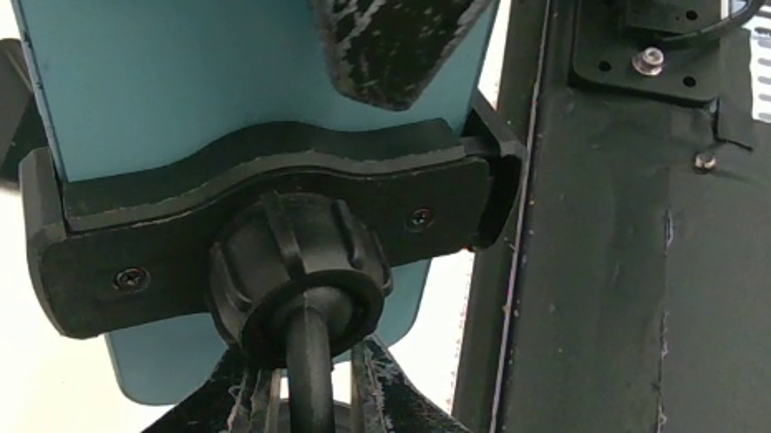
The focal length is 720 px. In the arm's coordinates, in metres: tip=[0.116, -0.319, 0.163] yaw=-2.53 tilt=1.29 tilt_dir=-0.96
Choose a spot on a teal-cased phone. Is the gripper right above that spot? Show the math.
Teal-cased phone: pixel (164, 17)
Going straight down, the gripper lands at: (320, 345)
Gap right in the picture ~ -0.021 m
Gap up in the picture ~ 0.027 m
Picture right, in the arm's axes = (cos(yaw), sin(yaw)) = (cos(-2.53), sin(-2.53)) = (-0.819, -0.574)
Picture up, in the arm's axes = (-sin(yaw), cos(yaw)) = (0.574, -0.819)
Move = gap right * picture right + gap up * picture up = -0.021 * (-0.819, -0.574) + 0.027 * (0.574, -0.819) = (0.033, -0.010) m
New position = tip + move = (0.116, -0.319) + (0.033, -0.010) = (0.149, -0.329) m
Length of the move = sqrt(0.033**2 + (-0.010)**2) = 0.034 m
Lined up (within 0.02 m)? 0.034 >= 0.02, so no
